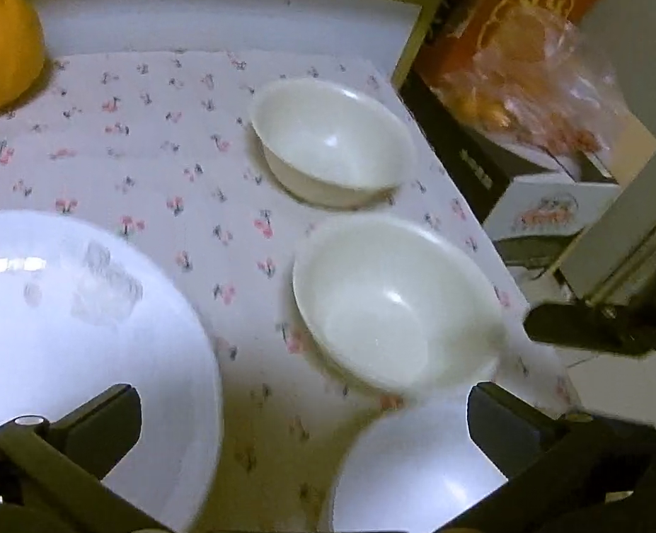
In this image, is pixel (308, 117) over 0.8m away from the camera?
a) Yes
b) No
b
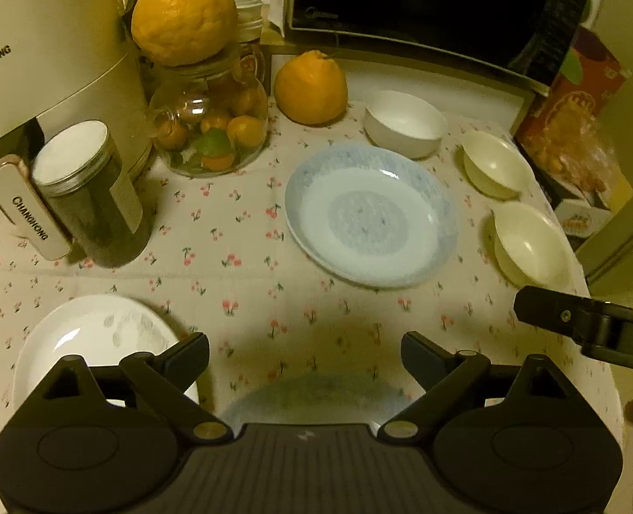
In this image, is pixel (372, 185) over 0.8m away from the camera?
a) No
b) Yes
a
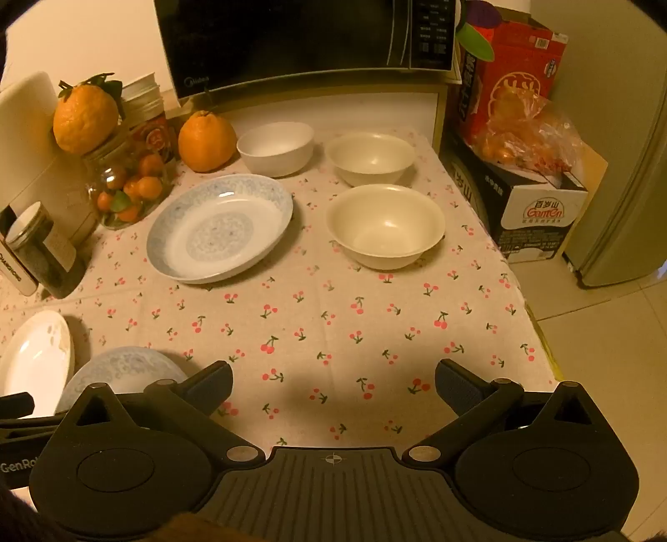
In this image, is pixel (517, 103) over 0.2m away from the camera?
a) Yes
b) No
a
